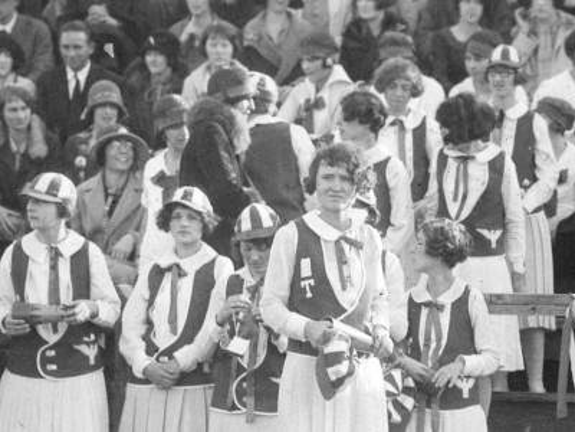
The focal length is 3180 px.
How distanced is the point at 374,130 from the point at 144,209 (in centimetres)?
222

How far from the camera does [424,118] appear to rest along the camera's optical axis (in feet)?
69.7

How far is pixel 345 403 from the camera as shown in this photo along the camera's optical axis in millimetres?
14559

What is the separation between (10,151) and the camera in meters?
23.8

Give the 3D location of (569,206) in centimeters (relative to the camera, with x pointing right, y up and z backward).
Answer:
(193, 6, -2174)

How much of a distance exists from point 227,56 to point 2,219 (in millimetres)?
3142

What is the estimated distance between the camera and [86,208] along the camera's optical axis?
70.5 feet

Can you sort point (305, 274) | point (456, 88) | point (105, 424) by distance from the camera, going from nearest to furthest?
point (305, 274) < point (105, 424) < point (456, 88)

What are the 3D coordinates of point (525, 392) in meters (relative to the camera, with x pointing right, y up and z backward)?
(1.44, -1.06, -19.19)

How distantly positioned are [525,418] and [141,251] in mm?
2574

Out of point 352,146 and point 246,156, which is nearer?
point 352,146

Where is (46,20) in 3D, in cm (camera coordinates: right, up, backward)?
(-216, 175, -2856)

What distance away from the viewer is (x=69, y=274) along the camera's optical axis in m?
17.3

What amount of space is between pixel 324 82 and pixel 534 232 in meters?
4.17

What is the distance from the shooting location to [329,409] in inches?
574

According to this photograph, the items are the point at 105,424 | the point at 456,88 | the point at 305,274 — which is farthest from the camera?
the point at 456,88

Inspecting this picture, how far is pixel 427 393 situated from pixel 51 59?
37.4 ft

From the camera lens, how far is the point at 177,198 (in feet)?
57.1

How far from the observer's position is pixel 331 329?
14.1 metres

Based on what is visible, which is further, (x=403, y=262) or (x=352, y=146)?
(x=403, y=262)

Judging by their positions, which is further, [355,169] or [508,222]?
[508,222]

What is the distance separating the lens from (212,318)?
17.1m

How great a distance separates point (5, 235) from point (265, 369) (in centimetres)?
636
